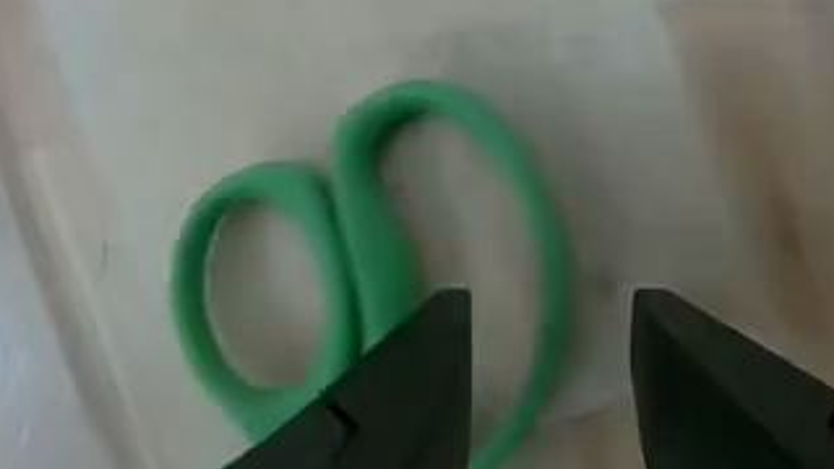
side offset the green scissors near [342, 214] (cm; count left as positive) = +2.9
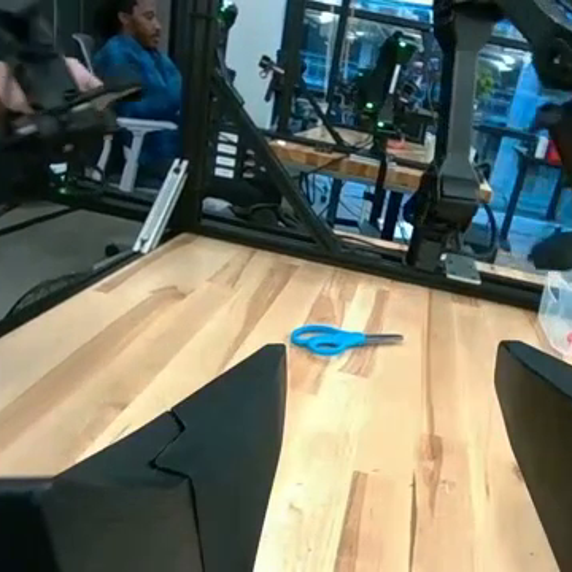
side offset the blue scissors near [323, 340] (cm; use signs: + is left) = +4.5
